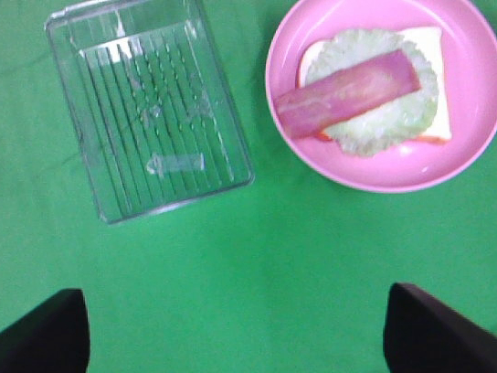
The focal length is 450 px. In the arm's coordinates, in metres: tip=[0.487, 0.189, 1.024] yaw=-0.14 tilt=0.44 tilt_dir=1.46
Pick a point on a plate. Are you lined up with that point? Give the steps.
Plate: pixel (412, 165)
Spot straight below the gripper: (231, 259)
Offset right in the picture ~ 0.165 m
Offset up in the picture ~ 0.090 m
Picture right, in the arm's axes = (cos(yaw), sin(yaw)) = (cos(-0.14), sin(-0.14)) = (0.990, -0.140)
Picture up, in the arm's axes = (-sin(yaw), cos(yaw)) = (0.140, 0.990)
Move = offset right * picture right + offset up * picture up = 0.165 * (0.990, -0.140) + 0.090 * (0.140, 0.990) = (0.176, 0.066) m
Goal = tip + move = (0.487, 0.189) + (0.176, 0.066) = (0.663, 0.255) m
Distance to move = sqrt(0.176**2 + 0.066**2) = 0.188 m
Lined up (within 0.02 m)? 0.188 >= 0.02, so no
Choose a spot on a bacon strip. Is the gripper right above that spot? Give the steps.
Bacon strip: pixel (357, 89)
Spot straight below the gripper: (231, 259)
Offset right in the picture ~ 0.109 m
Offset up in the picture ~ 0.154 m
Picture right, in the arm's axes = (cos(yaw), sin(yaw)) = (cos(-0.14), sin(-0.14)) = (0.990, -0.140)
Picture up, in the arm's axes = (-sin(yaw), cos(yaw)) = (0.140, 0.990)
Move = offset right * picture right + offset up * picture up = 0.109 * (0.990, -0.140) + 0.154 * (0.140, 0.990) = (0.129, 0.137) m
Goal = tip + move = (0.487, 0.189) + (0.129, 0.137) = (0.616, 0.326) m
Distance to move = sqrt(0.129**2 + 0.137**2) = 0.188 m
Lined up (within 0.02 m)? 0.188 >= 0.02, so no
